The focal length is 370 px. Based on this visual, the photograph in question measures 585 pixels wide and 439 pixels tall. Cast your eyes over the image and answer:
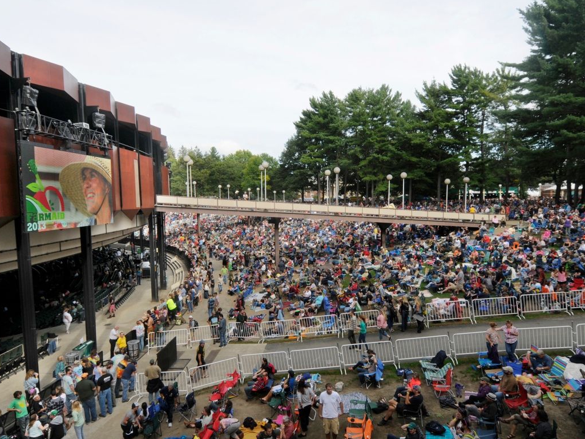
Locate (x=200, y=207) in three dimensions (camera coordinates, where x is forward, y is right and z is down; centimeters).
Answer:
(3073, -776, -100)

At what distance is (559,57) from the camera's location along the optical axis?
26487mm

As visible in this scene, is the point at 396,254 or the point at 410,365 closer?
the point at 410,365

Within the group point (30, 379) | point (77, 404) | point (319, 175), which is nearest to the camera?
point (77, 404)

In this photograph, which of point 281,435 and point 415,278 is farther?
point 415,278

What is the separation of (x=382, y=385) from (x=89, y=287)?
1340 cm

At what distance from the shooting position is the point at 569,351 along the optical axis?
1096cm

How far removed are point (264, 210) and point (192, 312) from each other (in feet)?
37.8

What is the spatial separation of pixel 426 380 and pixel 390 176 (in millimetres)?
24618

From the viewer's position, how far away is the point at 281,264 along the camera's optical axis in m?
29.5

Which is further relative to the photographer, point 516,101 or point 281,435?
point 516,101

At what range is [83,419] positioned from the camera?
887cm

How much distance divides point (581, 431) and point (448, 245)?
17.8 meters

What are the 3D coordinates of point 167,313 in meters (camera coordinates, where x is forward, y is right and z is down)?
(18.33, -6.27, 4.70)

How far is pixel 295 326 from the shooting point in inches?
610

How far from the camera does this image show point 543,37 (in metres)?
28.0

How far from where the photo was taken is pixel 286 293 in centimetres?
2057

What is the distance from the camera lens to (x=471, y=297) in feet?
48.6

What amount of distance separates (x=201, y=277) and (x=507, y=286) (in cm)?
1828

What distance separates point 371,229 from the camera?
118 ft

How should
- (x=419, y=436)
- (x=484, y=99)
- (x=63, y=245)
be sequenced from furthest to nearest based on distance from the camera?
(x=484, y=99) → (x=63, y=245) → (x=419, y=436)

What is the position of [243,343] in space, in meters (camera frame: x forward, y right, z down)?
(15.20, -2.04, 5.19)

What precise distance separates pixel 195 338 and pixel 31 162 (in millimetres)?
9233
